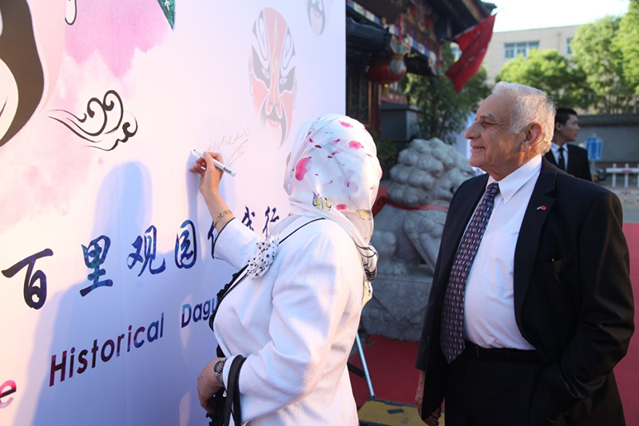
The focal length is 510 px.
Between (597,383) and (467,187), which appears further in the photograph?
(467,187)

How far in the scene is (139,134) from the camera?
1.37 metres

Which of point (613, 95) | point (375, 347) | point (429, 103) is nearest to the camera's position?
point (375, 347)

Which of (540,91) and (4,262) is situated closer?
(4,262)

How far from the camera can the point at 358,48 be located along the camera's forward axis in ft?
24.2

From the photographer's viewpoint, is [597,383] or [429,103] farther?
[429,103]

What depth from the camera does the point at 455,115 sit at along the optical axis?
11.5 meters

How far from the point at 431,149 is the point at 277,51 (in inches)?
91.9

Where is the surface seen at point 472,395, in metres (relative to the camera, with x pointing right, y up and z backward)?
(0.50, -0.60, -1.69)

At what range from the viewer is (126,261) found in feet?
4.43

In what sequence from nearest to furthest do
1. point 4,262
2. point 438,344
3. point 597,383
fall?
point 4,262, point 597,383, point 438,344

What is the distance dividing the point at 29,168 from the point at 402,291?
3367 millimetres

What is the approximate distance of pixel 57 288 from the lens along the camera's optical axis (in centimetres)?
116

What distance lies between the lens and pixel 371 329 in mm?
4316

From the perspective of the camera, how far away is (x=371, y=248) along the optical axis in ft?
4.30

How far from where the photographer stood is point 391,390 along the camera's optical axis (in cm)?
338

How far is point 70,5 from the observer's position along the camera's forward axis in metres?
1.18

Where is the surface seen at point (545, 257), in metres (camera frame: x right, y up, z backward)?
(0.67, -0.13, -1.51)

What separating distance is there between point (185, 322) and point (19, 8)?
3.15ft

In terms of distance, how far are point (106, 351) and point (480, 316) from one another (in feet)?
3.59

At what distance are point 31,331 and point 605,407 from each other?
160 cm

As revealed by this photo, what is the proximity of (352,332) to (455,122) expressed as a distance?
10.9 m

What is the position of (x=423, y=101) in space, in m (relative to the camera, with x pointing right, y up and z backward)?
(2.32, 2.49, -11.38)
